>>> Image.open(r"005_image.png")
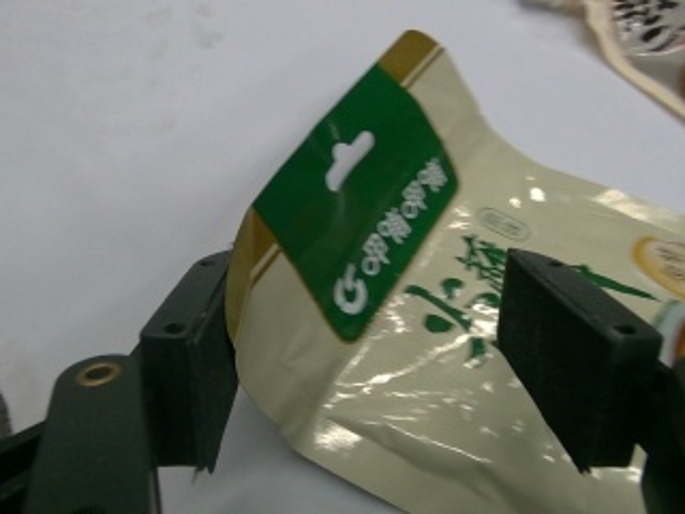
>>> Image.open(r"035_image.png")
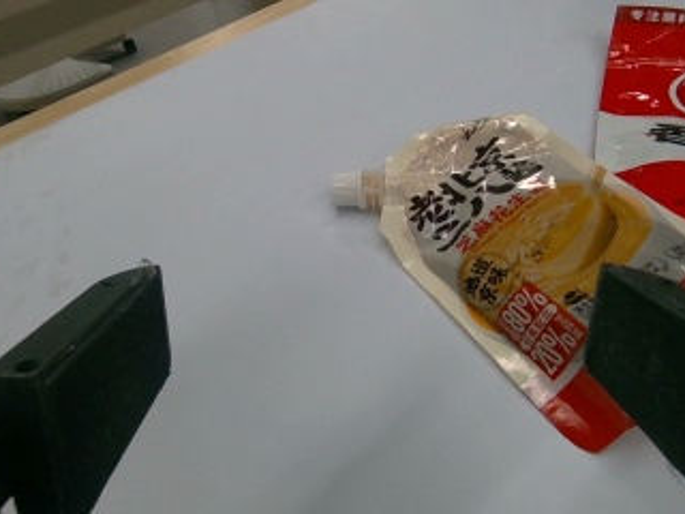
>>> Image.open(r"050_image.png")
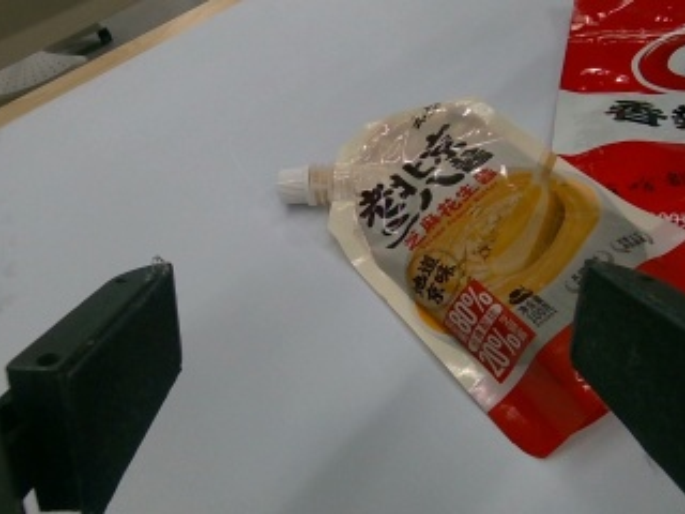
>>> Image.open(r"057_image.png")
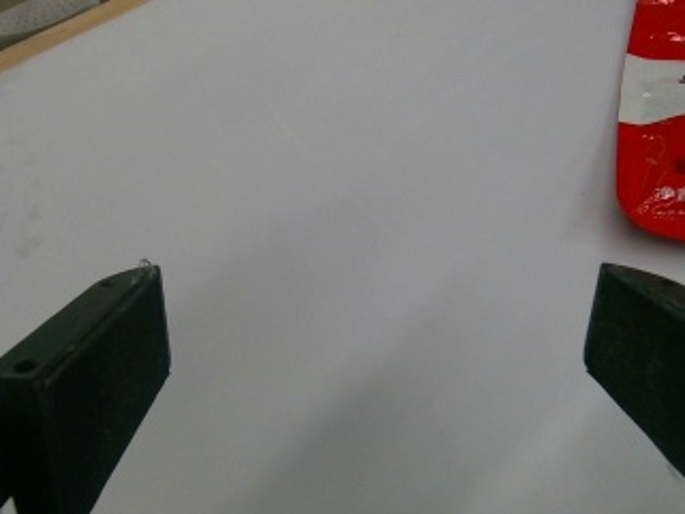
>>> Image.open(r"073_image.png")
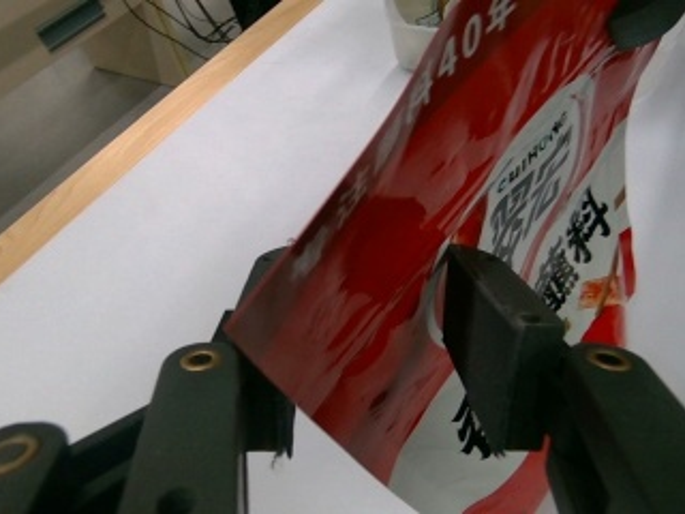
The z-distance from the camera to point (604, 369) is seven centimetres.
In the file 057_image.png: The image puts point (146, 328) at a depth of eight centimetres.
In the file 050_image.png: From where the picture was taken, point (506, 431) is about fifteen centimetres away.
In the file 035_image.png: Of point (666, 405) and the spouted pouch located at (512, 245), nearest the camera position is point (666, 405).
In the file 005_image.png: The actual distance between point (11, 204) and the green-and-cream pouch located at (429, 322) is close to fourteen centimetres.
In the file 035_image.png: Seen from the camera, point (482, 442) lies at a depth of sixteen centimetres.
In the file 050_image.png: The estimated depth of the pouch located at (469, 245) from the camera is eighteen centimetres.
